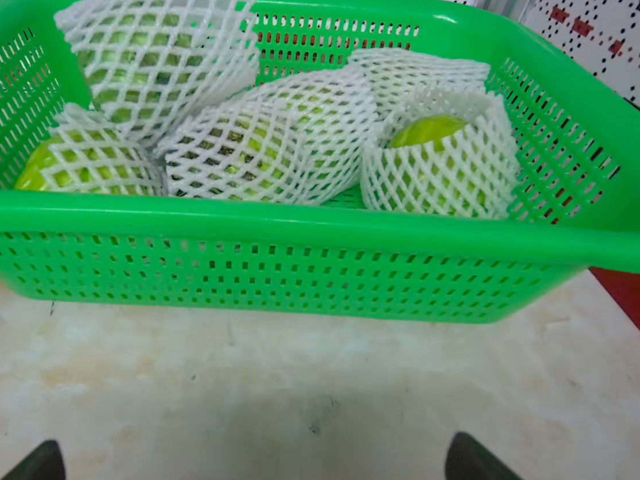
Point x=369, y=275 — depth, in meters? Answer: 0.183 meters
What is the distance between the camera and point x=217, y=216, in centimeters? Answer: 13.3 centimeters
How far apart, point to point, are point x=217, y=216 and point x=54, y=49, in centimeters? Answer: 24.1 centimeters
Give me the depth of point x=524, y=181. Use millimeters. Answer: 273 millimeters
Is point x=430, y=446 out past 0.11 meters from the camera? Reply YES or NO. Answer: YES
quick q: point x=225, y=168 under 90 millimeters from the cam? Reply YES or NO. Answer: NO
